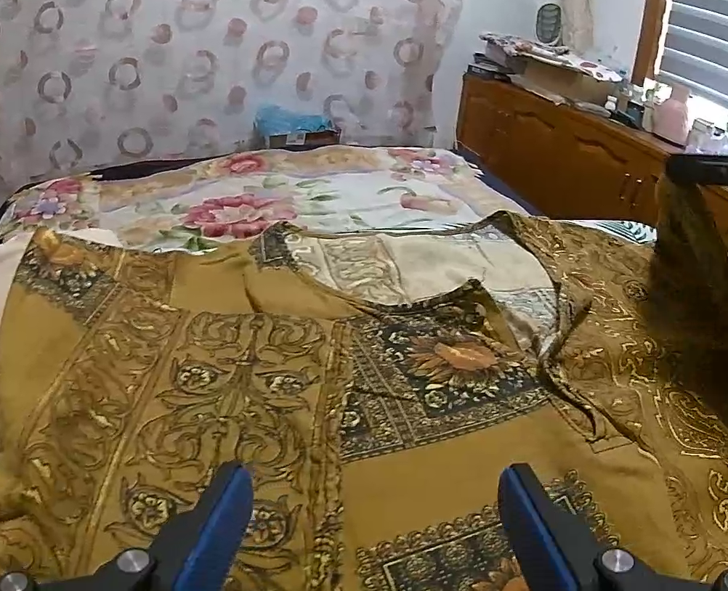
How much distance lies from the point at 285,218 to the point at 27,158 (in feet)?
4.765

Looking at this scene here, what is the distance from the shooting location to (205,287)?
263 millimetres

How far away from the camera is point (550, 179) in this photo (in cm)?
168.3

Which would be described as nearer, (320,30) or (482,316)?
(482,316)

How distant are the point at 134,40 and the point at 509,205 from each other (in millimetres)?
1581

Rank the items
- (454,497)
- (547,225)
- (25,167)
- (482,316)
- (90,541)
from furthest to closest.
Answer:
1. (25,167)
2. (547,225)
3. (482,316)
4. (454,497)
5. (90,541)

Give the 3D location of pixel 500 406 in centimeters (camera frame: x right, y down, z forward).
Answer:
(6.5, 5.2, 20.0)

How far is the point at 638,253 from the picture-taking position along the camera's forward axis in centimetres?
35.4

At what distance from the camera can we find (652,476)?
0.487 feet

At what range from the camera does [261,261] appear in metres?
0.286

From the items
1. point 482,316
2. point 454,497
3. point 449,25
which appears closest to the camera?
point 454,497

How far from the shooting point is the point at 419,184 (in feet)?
3.995

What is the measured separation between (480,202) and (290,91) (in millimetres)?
1137

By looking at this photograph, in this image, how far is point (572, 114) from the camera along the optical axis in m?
1.491

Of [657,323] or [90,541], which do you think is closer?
[90,541]

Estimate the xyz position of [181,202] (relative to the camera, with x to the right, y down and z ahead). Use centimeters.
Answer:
(-45.4, -24.1, 103.8)

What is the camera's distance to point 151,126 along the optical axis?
1.669 m

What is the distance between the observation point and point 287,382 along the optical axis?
20.3 cm

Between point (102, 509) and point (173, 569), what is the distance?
0.298 ft

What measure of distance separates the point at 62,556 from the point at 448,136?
93.64 inches

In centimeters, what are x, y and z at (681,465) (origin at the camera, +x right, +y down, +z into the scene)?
(15.9, 7.9, 16.9)

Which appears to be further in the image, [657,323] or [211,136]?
[211,136]

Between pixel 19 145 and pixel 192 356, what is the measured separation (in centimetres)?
198.4
